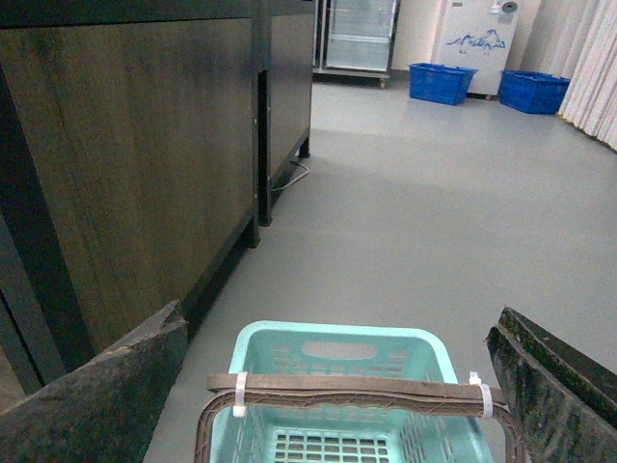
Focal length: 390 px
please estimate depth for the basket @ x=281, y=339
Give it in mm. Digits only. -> 558
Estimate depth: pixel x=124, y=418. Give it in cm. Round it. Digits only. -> 7
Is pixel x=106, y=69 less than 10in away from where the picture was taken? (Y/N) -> N
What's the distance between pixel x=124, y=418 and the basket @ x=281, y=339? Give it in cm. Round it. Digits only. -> 50
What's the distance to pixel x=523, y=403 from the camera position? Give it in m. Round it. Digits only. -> 0.08
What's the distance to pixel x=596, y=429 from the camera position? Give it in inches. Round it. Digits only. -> 3
